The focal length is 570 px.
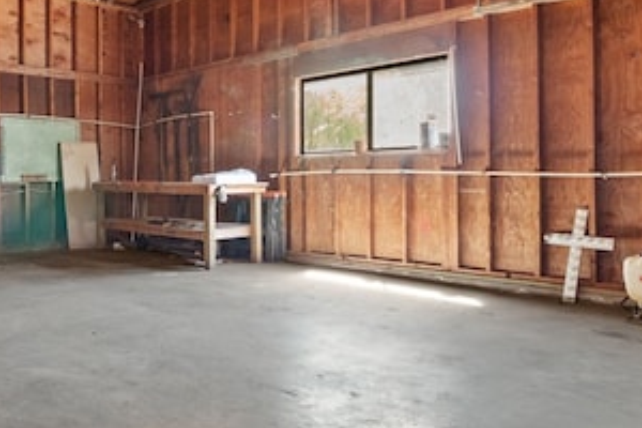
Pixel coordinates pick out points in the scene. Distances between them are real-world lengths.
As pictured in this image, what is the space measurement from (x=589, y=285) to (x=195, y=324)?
3645 mm

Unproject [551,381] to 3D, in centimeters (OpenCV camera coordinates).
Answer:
(117, 89, 352)

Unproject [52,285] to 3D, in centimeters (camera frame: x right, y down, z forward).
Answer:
(-278, 75, 551)

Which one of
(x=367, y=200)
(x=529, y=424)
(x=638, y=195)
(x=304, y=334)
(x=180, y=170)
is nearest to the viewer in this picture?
(x=529, y=424)

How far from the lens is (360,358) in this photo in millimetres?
3724

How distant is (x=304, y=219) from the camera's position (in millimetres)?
7690

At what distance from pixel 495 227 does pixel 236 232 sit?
9.91 ft

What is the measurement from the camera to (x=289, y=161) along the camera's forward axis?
7.80 metres

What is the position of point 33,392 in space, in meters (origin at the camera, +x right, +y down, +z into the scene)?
(-1.49, 0.93, 2.78)

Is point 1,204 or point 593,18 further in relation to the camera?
point 1,204

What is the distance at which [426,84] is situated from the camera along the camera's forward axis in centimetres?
671

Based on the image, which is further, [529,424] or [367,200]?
[367,200]

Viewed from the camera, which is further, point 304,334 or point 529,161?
point 529,161

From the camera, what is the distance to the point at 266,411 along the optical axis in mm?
2795

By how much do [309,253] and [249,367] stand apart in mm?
4258

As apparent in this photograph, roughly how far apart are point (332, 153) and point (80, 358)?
4.70 metres

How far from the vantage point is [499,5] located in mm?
6104

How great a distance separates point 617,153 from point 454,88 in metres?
1.57

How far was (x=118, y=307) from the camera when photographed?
4.71 metres

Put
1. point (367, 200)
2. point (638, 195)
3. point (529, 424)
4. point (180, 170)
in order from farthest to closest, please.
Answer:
point (180, 170) > point (367, 200) > point (638, 195) > point (529, 424)

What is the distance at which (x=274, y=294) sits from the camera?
5.57 m

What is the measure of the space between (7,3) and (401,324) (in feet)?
24.1

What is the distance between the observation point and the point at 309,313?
4.83 m
